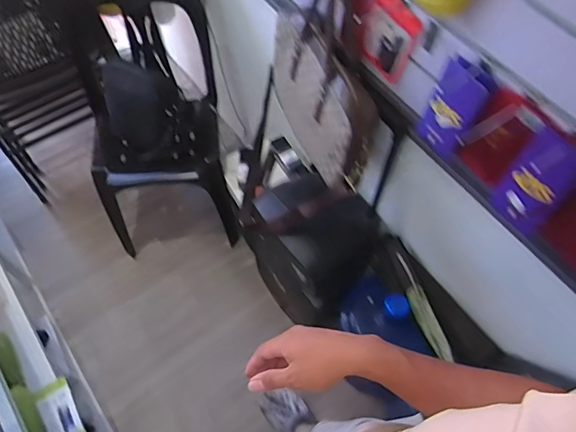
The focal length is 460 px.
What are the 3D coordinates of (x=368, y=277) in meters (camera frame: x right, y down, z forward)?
(0.208, 0.157, 1.171)

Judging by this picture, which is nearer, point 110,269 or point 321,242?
point 321,242

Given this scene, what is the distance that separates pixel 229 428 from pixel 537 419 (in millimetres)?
1251

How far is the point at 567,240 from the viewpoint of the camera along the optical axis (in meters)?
0.637

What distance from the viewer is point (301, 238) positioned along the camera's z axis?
1.129 m

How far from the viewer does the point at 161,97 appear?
1.295 metres

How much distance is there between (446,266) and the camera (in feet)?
3.482

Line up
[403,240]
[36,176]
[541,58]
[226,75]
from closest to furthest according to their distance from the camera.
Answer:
[541,58] < [403,240] < [226,75] < [36,176]

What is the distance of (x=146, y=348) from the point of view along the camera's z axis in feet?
4.736

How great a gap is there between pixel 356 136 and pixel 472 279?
0.423m

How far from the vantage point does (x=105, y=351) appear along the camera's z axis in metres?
1.442

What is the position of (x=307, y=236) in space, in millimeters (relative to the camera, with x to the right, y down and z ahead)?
(50, 52, 1149)

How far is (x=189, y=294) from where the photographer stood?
1649 millimetres

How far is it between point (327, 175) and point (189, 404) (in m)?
0.836

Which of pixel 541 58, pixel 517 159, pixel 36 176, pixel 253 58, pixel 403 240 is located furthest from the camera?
pixel 36 176

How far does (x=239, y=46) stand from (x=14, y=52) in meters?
0.693

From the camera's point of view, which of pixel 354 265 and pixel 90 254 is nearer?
pixel 354 265

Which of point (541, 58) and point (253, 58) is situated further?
point (253, 58)

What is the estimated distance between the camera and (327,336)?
0.548 metres

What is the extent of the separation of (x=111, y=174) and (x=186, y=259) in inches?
17.58

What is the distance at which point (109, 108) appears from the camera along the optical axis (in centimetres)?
135.0

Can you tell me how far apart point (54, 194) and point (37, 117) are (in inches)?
11.34

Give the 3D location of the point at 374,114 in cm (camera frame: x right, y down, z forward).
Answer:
(16.4, -19.2, 86.0)
